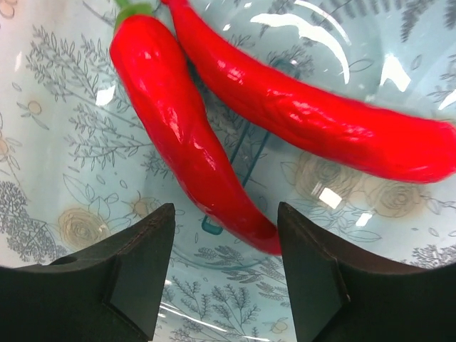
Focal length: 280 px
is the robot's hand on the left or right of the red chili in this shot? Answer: right
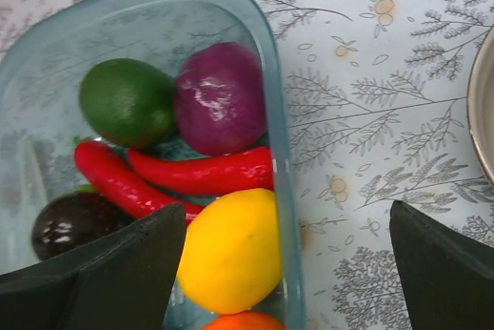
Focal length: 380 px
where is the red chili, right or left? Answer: left
